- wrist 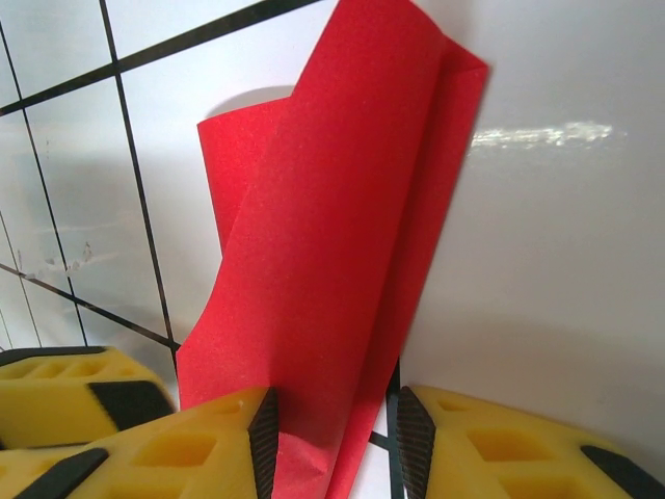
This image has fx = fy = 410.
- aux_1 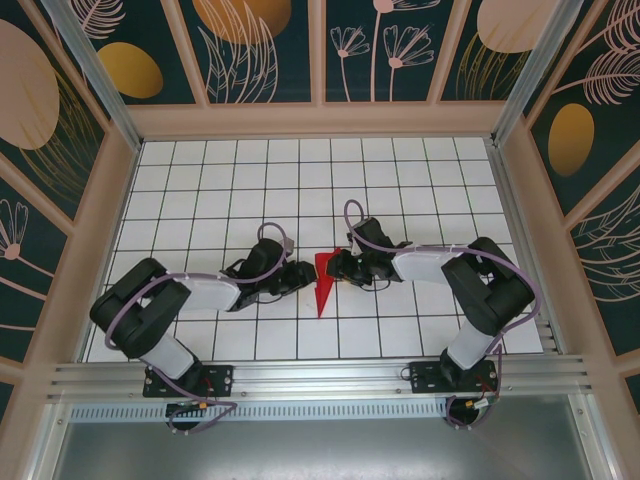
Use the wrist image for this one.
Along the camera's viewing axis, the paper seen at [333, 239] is 2.8 inches out.
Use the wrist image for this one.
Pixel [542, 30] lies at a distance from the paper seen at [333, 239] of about 1.7 inches.
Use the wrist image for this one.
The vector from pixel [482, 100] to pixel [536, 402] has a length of 2.1 inches.
